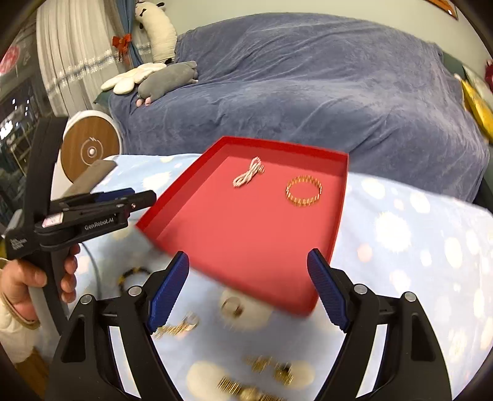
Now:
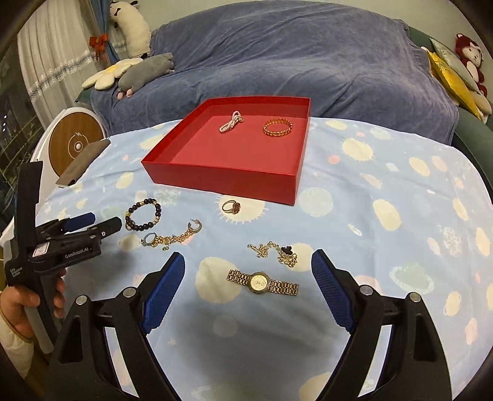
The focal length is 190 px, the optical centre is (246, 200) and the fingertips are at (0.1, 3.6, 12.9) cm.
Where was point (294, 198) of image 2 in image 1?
[308, 314]
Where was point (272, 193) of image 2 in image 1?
[284, 298]
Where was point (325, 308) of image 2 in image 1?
out of view
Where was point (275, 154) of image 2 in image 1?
[297, 235]
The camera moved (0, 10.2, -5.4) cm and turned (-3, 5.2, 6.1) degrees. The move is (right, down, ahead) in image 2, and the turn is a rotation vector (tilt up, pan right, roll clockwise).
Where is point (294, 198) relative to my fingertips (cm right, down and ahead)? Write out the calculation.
Match in image 1: (308, 314)
Lens distortion: too large to triangulate
Depth by eye ≈ 22.0 cm
Right of the camera = (x - centre x) · depth / focal length = (294 - 246) · 22.0 / 190 = 5.6 cm
Down from the camera = (y - centre y) · depth / focal length = (198 - 200) · 22.0 / 190 = -0.2 cm
From the fingertips = (right, down, depth) - fingertips = (5.6, -0.2, 22.0) - (0.1, 3.6, 12.9) = (5.5, -3.8, 9.1) cm
Between the fingers? no
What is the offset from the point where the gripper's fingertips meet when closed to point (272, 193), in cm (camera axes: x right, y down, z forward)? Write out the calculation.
Match in image 1: (284, 298)
Lens distortion: too large to triangulate
Depth by eye ≈ 22.5 cm
Right of the camera = (x - centre x) · depth / focal length = (272 - 246) · 22.5 / 190 = 3.1 cm
Down from the camera = (y - centre y) · depth / focal length = (193 - 200) · 22.5 / 190 = -0.8 cm
From the fingertips = (right, down, depth) - fingertips = (3.1, -0.8, 22.5) - (0.1, 3.6, 12.9) = (3.0, -4.4, 9.6) cm
Between the fingers? no
